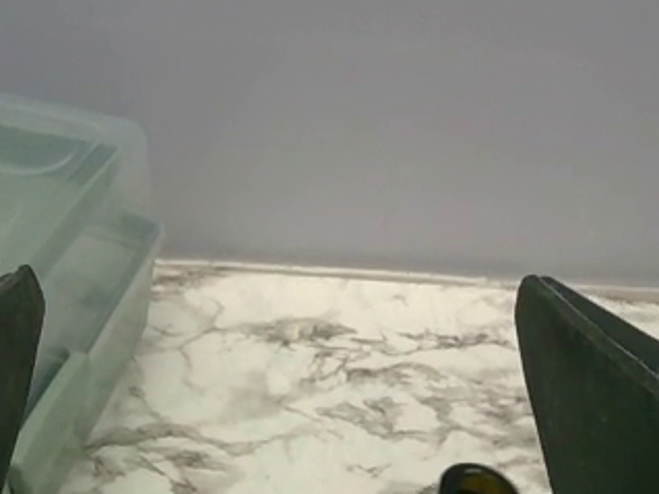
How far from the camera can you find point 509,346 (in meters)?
0.753

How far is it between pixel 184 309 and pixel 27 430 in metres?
0.291

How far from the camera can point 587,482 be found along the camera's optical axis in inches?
4.59

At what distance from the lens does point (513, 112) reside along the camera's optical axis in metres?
0.719

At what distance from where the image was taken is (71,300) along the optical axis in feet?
1.702

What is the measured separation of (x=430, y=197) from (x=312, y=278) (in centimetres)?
13.9

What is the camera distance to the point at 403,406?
0.688m

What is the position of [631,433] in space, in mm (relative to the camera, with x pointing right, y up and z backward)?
(37, -23, -101)

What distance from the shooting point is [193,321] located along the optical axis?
73.3 cm

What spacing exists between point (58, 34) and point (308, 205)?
10.73 inches

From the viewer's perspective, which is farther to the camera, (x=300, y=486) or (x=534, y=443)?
(x=534, y=443)

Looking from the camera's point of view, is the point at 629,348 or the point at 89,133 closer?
the point at 629,348

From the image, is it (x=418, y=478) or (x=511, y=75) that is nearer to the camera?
(x=418, y=478)

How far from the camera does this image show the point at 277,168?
745mm

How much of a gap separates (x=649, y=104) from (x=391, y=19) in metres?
0.251

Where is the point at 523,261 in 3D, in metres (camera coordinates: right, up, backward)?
(0.191, -0.013, -0.803)

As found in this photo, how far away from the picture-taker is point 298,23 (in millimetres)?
657

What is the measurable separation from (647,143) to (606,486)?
0.700 meters

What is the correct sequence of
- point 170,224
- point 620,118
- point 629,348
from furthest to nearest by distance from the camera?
point 170,224 → point 620,118 → point 629,348

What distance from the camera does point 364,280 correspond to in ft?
2.641

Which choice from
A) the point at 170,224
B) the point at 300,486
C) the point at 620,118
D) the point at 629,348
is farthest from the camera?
the point at 170,224

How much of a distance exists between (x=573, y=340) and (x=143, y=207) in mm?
547

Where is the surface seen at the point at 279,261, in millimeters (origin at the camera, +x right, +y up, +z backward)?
(-50, -14, -813)
